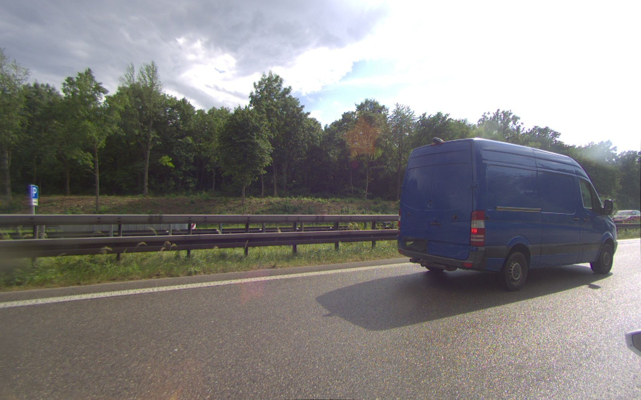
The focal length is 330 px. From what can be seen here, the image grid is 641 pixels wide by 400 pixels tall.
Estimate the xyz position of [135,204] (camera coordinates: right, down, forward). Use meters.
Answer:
(-22.04, 0.24, 38.55)

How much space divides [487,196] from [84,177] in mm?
61607

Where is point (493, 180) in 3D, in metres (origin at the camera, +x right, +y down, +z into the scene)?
(2.92, -0.37, 5.63)

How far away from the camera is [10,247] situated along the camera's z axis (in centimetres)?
566

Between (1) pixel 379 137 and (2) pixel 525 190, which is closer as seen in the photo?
(2) pixel 525 190

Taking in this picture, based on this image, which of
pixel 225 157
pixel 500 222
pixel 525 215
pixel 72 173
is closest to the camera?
pixel 500 222

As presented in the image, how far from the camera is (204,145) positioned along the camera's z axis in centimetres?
5104

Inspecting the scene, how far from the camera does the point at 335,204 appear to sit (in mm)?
44164

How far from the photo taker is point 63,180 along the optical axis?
52033 millimetres

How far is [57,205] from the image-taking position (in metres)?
37.2

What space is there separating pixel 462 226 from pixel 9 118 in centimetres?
4519

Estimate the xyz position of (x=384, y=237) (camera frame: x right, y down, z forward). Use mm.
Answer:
(1172, 646, 6245)

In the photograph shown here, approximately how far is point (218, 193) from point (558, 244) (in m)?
47.2

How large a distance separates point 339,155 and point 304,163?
10.9 m

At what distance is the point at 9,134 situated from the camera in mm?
38266

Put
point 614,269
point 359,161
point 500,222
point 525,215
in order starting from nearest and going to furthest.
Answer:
point 500,222 → point 525,215 → point 614,269 → point 359,161

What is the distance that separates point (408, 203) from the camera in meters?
5.70

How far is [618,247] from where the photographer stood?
11.8 m

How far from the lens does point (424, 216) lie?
5.44 meters

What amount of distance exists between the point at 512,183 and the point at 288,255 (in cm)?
517

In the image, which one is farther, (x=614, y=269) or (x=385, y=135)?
(x=385, y=135)

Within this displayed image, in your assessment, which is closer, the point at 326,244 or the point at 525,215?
the point at 525,215

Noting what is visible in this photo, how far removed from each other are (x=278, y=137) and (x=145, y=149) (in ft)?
62.3
